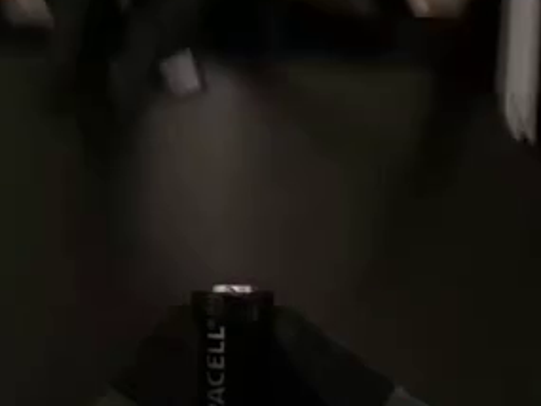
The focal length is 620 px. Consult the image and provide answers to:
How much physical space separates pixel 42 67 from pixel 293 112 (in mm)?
221

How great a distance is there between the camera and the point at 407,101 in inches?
22.02

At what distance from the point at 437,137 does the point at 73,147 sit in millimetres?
290

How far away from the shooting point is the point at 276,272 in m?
0.39

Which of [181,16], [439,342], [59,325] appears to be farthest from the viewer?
[439,342]

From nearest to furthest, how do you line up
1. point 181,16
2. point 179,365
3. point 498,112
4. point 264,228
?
point 179,365 < point 181,16 < point 264,228 < point 498,112

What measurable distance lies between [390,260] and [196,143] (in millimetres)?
169

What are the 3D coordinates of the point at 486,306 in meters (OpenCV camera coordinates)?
(0.130, 0.064, 0.398)

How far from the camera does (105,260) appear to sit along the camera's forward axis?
1.225ft

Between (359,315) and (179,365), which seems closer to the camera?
(179,365)

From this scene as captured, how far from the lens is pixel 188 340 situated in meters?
0.09

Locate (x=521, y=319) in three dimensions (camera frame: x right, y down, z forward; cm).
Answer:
(14.8, 7.1, 39.5)

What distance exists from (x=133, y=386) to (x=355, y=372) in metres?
0.03

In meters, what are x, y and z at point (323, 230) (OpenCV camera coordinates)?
(0.034, 0.019, 0.425)

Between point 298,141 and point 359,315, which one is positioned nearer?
point 359,315

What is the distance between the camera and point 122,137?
1.525 ft

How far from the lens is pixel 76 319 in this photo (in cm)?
33.9

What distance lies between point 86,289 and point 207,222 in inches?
3.81

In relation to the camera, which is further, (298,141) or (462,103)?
(462,103)

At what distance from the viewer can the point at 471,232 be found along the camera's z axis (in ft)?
1.47

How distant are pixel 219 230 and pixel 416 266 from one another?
129 mm

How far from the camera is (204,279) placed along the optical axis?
1.235 ft

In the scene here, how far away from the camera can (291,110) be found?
0.52 metres
